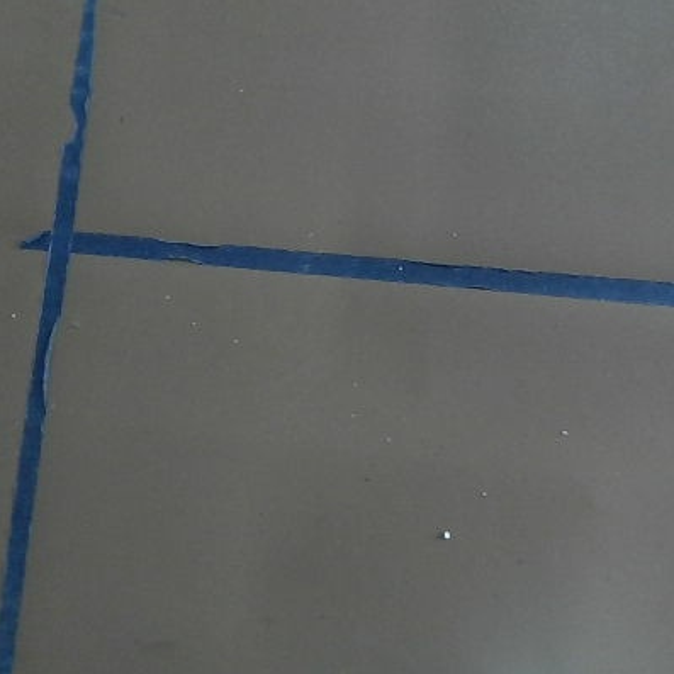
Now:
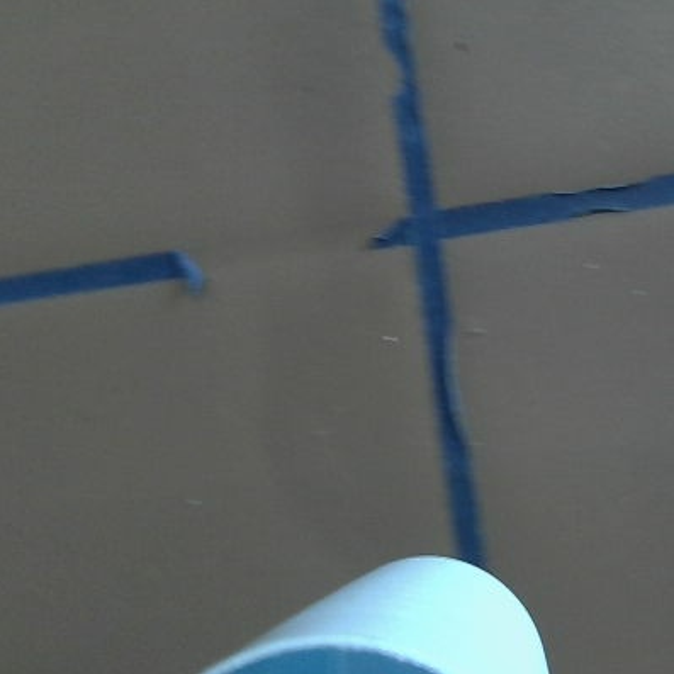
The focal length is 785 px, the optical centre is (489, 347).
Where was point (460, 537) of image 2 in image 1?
[22, 470]
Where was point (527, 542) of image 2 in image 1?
[70, 487]
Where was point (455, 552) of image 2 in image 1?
[15, 481]
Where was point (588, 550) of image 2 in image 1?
[111, 502]
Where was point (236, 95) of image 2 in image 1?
out of view
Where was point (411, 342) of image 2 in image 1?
[29, 321]
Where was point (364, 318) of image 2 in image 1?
[1, 296]
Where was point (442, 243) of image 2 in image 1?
[71, 256]
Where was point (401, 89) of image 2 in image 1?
[73, 139]
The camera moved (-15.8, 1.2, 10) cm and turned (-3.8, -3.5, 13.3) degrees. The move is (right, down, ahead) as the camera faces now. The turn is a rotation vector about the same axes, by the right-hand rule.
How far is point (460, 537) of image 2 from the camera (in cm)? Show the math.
In image 1: (22, 470)
Lens distortion: small
With the camera's turn undone = (22, 470) rotated by (3.8, 3.5, -13.3) degrees = (122, 508)
Parallax in x = 122 - 460 = -338 px
Pixels from centre = 122 - 489 = -367 px
Depth = (focal length * move right - pixels from centre * move ahead) / parallax = (785 * (-15.8) - (-367) * 10) / (-338) = (-12403 - (-3670)) / (-338) = -8733 / (-338) = 25.8 cm
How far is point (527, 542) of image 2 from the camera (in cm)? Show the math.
In image 1: (70, 487)
Lens distortion: small
With the camera's turn undone = (70, 487) rotated by (3.8, 3.5, -13.3) degrees = (170, 514)
Parallax in x = 170 - 527 = -357 px
Pixels from centre = 170 - 489 = -319 px
Depth = (focal length * move right - pixels from centre * move ahead) / parallax = (785 * (-15.8) - (-319) * 10) / (-357) = (-12403 - (-3190)) / (-357) = -9213 / (-357) = 25.8 cm
